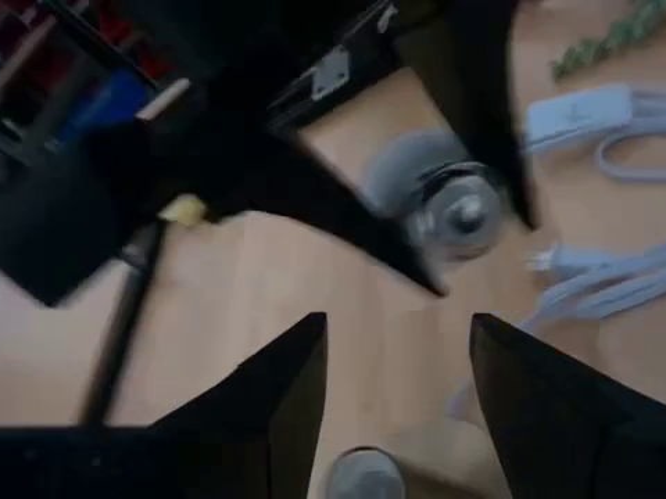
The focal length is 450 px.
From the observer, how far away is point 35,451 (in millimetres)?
36

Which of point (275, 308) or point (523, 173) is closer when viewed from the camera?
point (523, 173)

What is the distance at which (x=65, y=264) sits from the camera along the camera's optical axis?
0.355ft

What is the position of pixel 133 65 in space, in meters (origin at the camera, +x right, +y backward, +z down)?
(-1.394, -3.236, -1.292)

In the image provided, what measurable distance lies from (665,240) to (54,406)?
65.4 cm

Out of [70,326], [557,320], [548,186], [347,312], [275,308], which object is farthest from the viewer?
[70,326]

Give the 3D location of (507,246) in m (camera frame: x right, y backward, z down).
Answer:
(0.114, -0.287, -0.002)

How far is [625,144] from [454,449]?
21.2cm

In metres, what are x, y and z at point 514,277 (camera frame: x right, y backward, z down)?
(0.113, -0.273, 0.018)

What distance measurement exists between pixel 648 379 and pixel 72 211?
24.0cm

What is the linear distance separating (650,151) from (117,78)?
11.198 ft

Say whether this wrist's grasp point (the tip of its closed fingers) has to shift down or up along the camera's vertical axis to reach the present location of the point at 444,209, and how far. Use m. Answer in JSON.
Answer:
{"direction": "up", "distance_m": 0.030}

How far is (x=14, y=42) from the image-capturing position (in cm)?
312.5

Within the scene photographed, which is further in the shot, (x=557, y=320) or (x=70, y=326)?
(x=70, y=326)

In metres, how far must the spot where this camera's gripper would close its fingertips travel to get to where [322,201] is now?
0.041

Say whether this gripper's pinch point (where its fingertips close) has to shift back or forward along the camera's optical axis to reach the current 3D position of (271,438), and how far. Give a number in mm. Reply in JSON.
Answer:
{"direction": "back", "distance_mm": 49}

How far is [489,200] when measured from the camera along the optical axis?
0.370 feet

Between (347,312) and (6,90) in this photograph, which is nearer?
(347,312)

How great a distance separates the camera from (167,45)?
4.00 inches

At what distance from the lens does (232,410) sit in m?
0.062

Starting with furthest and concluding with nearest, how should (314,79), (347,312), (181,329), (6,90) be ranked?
(6,90) > (314,79) > (181,329) > (347,312)

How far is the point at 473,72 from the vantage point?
0.117 metres

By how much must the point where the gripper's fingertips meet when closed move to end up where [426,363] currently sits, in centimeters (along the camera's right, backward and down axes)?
(4.3, -17.2, 5.2)

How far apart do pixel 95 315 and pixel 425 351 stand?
0.520m

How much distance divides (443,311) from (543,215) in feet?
0.293

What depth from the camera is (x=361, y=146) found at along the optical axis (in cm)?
45.0

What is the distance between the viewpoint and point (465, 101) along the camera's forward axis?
0.410ft
